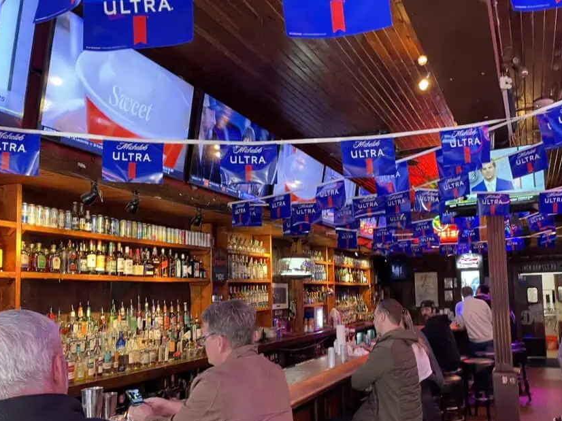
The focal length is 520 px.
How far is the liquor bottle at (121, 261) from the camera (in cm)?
497.3
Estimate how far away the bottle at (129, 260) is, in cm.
507.0
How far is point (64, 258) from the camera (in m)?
4.204
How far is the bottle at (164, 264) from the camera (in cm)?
538.2
